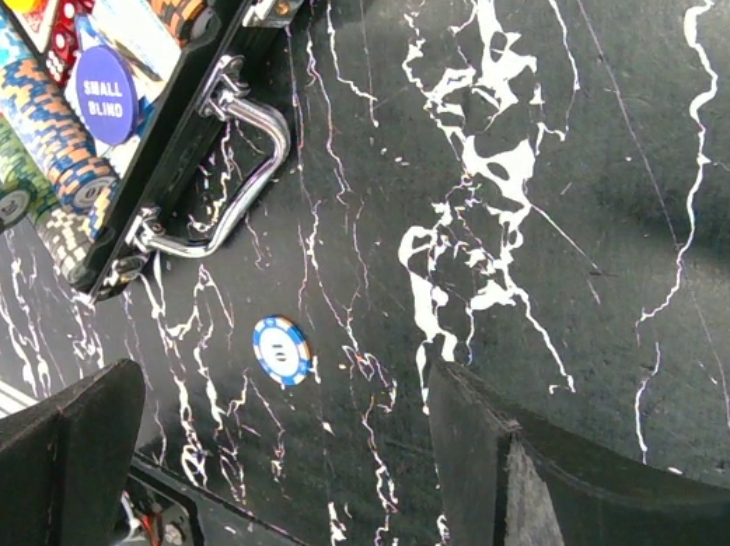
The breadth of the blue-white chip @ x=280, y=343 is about 39 mm.
